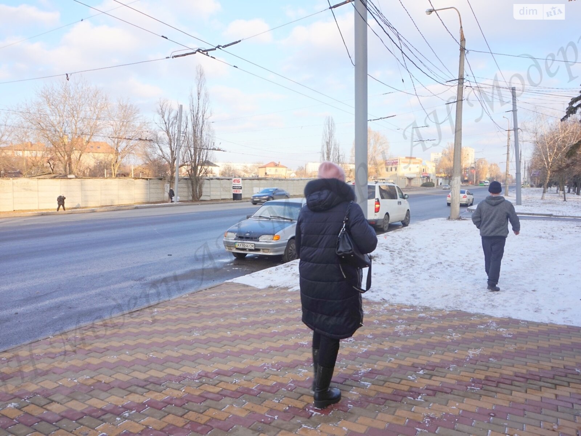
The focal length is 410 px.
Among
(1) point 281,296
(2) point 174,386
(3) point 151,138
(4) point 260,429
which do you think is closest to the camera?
(4) point 260,429

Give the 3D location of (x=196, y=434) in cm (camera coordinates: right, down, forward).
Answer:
(-64, 148, 280)

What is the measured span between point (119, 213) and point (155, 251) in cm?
1655

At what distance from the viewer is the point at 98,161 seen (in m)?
66.8

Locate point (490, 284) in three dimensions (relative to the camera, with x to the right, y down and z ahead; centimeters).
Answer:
(319, 106, 653)

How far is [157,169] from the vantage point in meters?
49.8

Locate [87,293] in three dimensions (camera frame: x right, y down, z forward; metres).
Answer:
(-3.41, 1.26, 6.88)

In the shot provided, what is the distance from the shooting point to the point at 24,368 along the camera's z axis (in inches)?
151

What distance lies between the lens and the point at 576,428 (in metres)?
2.84

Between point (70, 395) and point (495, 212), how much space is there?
6.21 metres

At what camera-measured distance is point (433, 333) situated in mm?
4734

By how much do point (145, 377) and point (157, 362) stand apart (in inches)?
12.1

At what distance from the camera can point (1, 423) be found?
2.93 meters

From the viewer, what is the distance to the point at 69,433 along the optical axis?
2832 mm

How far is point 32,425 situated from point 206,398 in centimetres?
122

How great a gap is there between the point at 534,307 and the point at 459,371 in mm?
2709

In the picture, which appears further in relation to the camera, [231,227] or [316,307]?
[231,227]

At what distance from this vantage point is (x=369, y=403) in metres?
3.18

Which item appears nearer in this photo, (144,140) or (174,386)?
(174,386)

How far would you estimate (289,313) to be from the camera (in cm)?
545

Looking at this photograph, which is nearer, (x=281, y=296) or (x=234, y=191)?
(x=281, y=296)

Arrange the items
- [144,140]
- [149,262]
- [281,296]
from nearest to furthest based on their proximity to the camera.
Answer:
[281,296] < [149,262] < [144,140]

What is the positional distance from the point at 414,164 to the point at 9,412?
230 ft
